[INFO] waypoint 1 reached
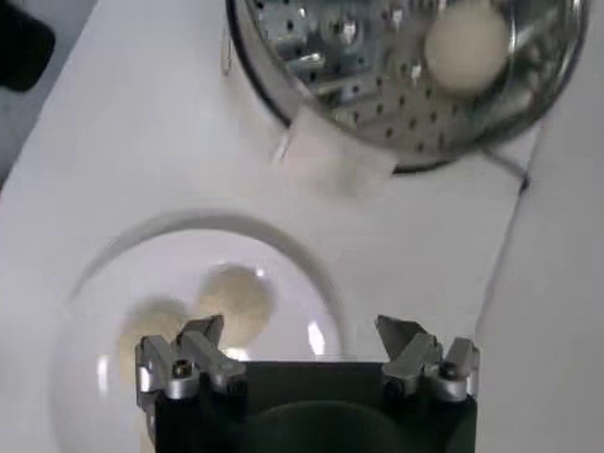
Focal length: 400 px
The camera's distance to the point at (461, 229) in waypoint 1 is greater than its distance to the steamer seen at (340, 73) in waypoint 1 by 18.1cm.
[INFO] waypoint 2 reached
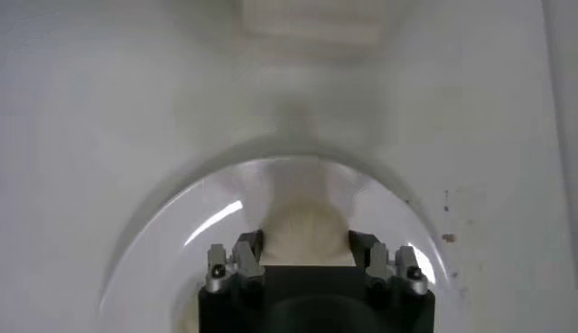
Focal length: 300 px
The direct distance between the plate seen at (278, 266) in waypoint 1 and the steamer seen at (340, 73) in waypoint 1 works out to 21.8cm.
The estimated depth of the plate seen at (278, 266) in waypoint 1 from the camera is 46.5cm.
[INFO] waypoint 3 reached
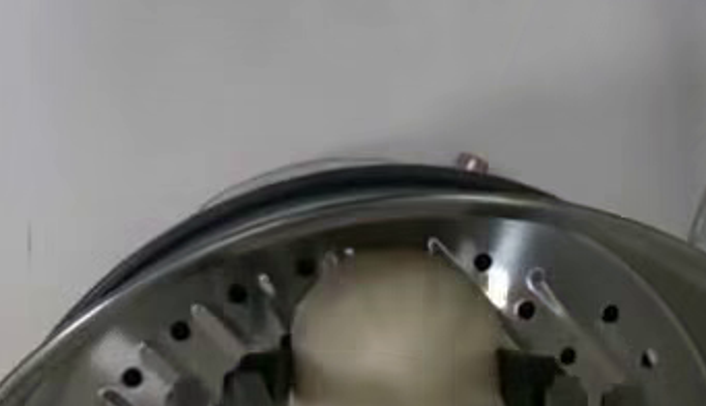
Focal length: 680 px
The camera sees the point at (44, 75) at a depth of 35.2cm.
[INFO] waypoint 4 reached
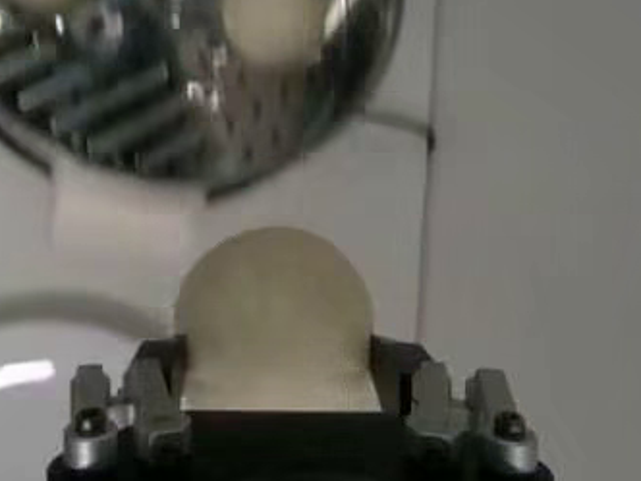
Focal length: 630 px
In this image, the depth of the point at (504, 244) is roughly 67.3cm.
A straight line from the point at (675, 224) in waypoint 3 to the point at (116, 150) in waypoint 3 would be 32.7cm long.
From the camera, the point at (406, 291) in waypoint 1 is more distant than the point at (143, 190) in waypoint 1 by 7.8cm.
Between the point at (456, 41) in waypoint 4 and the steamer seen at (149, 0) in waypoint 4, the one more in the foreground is the steamer seen at (149, 0) in waypoint 4.
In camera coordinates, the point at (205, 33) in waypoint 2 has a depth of 28.3cm.
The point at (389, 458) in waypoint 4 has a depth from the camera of 15.7cm.
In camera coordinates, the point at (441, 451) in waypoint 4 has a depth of 15.6cm.
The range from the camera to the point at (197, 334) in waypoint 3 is 24.3cm.
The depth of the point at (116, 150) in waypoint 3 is 36.1cm.
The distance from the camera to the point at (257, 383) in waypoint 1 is 15.2cm.
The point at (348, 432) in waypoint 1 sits 12.5cm from the camera.
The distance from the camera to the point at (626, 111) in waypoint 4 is 75.6cm.
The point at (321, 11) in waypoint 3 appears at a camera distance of 36.6cm.
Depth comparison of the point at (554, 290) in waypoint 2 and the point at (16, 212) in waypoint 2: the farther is the point at (554, 290) in waypoint 2.
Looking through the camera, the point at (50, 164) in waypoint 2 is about 25.7cm away.
